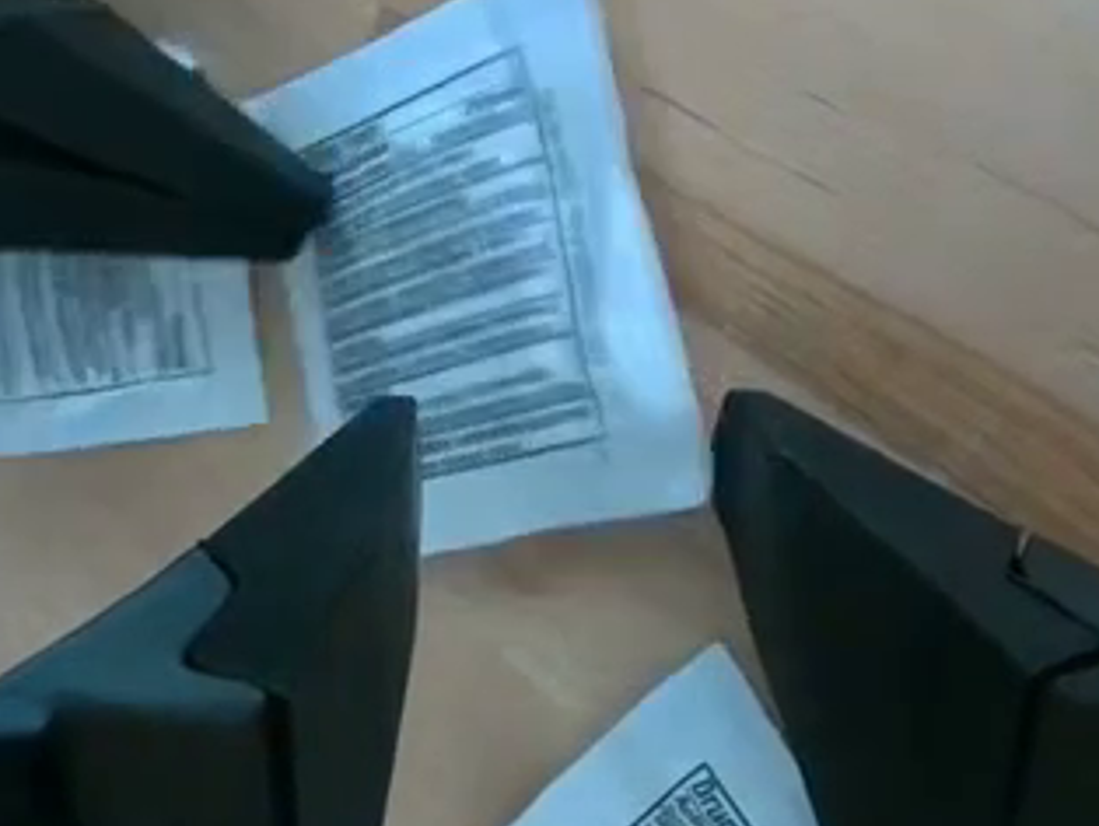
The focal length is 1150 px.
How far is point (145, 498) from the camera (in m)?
0.131
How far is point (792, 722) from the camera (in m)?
0.094
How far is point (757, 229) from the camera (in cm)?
9.6
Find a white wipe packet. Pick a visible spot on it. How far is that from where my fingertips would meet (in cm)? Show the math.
Where the fingertips would meet: pixel (605, 462), depth ≈ 10.9 cm
White wipe packet: pixel (481, 302), depth ≈ 10.7 cm
Forward = object depth - fingertip depth = 10.7 - 10.9 = -0.2 cm
Right of the fingertips ≈ -1.2 cm
Down from the fingertips ≈ -1.5 cm
Total distance = √(forward² + right² + down²) = √((-0.2)² + (-1.2)² + (-1.5)²) = 1.9 cm
